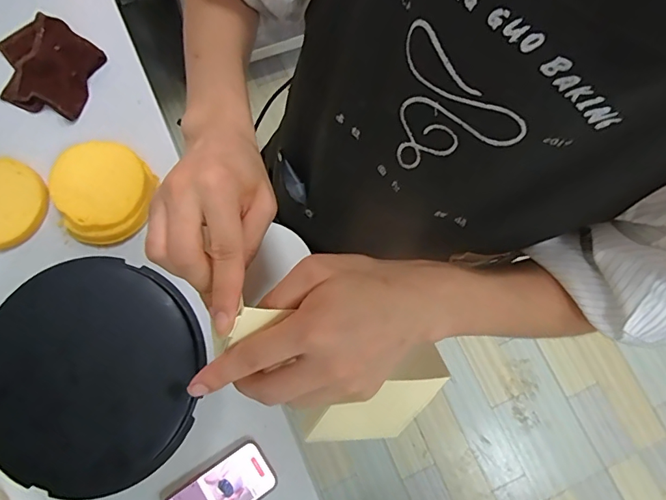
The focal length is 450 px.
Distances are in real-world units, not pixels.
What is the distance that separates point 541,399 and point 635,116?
143.5cm

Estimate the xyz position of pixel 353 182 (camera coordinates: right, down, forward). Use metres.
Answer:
(0.016, -0.057, 0.390)

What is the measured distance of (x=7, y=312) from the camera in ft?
1.677

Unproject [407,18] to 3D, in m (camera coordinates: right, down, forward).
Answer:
(0.042, -0.135, 0.271)

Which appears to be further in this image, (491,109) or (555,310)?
(555,310)

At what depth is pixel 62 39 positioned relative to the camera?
0.726 m

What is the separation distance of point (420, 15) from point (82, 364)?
503 millimetres

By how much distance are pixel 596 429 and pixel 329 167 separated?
1.473 m

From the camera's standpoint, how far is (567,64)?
22.7 cm

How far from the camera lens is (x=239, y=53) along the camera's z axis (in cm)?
37.0

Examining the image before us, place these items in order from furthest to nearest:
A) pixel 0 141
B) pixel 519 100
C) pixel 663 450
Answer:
pixel 663 450 > pixel 0 141 > pixel 519 100

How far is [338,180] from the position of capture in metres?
0.408

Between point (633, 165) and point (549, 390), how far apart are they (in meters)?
1.409

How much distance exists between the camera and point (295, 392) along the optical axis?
271 millimetres

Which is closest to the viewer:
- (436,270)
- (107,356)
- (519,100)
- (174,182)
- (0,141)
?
(519,100)

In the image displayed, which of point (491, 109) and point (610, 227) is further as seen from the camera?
point (610, 227)

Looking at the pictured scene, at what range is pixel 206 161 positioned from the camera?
28.3 centimetres

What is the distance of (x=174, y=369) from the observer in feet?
1.694

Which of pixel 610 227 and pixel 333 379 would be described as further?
pixel 610 227

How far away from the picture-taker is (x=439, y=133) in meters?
0.299

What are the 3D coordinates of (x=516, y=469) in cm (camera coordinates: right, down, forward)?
(54.2, 65.7, 139.8)

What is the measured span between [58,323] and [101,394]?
0.341 feet

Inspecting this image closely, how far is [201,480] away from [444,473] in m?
0.972
